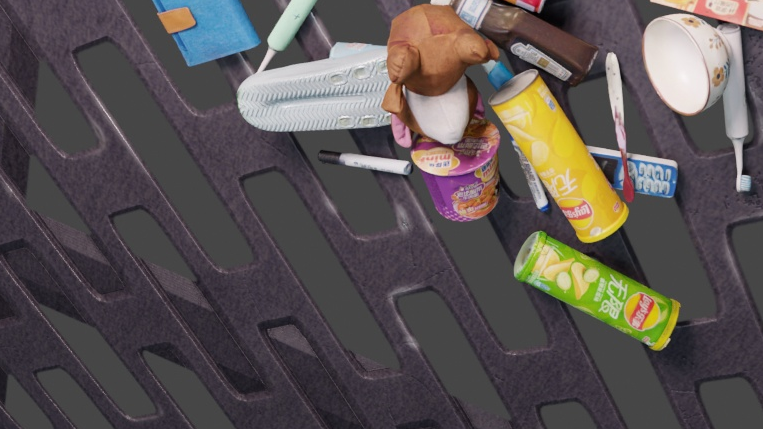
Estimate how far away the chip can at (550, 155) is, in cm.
109.7
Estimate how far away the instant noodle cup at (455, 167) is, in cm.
114.3
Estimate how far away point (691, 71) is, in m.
0.981
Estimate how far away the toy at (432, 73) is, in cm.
104.1
